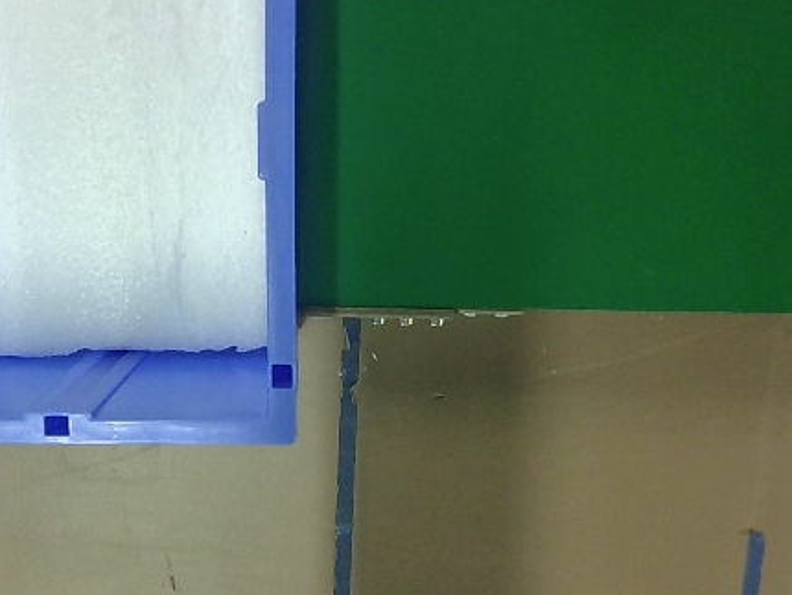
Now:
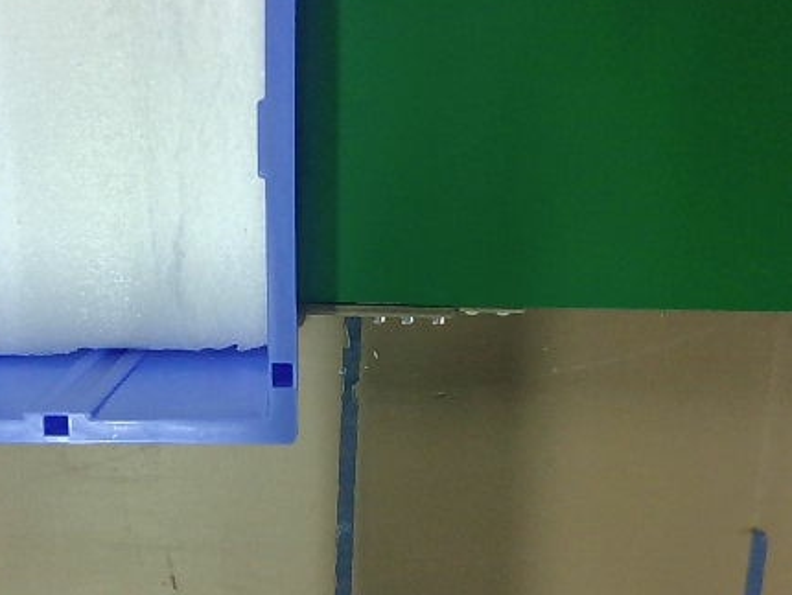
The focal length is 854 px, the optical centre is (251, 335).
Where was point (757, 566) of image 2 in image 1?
[755, 567]
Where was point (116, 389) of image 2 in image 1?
[116, 390]
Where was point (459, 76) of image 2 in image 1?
[458, 79]
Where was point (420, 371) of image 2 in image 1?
[419, 372]
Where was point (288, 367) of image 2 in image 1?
[287, 368]
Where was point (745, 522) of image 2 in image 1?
[742, 523]
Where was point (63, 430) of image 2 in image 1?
[63, 430]
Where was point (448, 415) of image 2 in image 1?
[447, 416]
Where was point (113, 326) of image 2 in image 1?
[113, 328]
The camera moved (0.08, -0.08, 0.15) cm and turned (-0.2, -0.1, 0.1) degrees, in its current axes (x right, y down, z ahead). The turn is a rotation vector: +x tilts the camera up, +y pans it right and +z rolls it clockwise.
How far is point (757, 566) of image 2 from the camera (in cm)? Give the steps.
Match in image 1: (755, 567)
Lens distortion: small
With the camera's turn undone = (755, 567) rotated by (0.2, 0.1, -0.1) degrees = (757, 563)
Parallax in y = 563 - 566 = -3 px, too small to triangulate
Estimated depth ≈ 49.9 cm
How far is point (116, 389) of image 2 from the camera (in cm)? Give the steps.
Match in image 1: (116, 390)
Lens distortion: small
With the camera's turn undone = (116, 390) rotated by (0.2, 0.1, -0.1) degrees = (118, 387)
Parallax in x = 118 - 116 = 2 px, too small to triangulate
Estimated depth ≈ 40.1 cm
